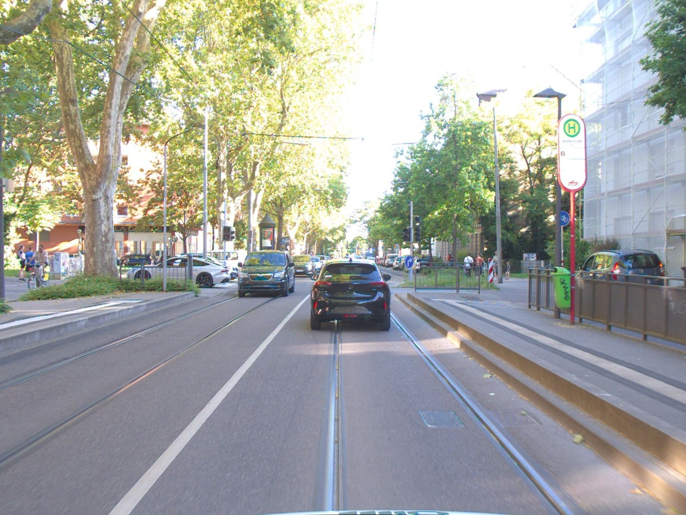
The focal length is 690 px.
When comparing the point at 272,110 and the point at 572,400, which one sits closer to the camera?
the point at 572,400

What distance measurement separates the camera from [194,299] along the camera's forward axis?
22255 millimetres

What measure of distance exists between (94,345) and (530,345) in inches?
288

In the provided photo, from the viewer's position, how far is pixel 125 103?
24.2 metres

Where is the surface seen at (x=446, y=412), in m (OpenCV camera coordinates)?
(1.04, 1.48, 6.91)

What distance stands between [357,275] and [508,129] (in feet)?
160

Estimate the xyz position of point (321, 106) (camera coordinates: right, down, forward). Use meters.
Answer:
(-1.39, -9.42, 45.36)

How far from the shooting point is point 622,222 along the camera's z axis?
3133cm

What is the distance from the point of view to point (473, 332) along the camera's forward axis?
11.8m

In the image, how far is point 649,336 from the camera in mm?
10551

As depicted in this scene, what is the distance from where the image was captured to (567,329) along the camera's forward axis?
11554 millimetres

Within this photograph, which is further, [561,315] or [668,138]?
[668,138]

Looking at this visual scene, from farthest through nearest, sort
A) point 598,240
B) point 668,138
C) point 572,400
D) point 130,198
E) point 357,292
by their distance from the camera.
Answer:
point 130,198, point 598,240, point 668,138, point 357,292, point 572,400

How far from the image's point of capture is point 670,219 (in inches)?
1141

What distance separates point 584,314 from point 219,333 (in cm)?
709

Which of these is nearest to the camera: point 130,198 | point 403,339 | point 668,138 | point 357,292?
point 403,339

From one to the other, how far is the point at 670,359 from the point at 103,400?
6.51 m

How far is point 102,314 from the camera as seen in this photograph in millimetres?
14175

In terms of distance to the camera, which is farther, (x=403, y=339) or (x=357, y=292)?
(x=357, y=292)

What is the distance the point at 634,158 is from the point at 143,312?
22506 millimetres

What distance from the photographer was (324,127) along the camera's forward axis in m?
49.2

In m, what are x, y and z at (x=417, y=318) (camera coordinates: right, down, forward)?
(1.82, 1.42, 16.75)

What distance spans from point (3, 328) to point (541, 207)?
48228 millimetres
